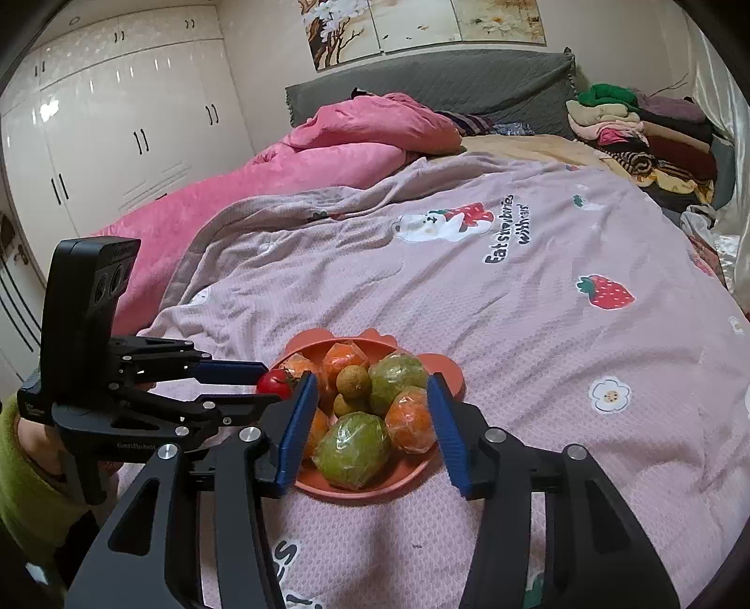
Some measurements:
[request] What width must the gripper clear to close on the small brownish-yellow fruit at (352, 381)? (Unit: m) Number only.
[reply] 0.024
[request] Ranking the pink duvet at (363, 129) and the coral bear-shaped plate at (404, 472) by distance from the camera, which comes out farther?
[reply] pink duvet
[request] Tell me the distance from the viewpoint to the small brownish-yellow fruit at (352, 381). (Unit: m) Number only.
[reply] 0.193
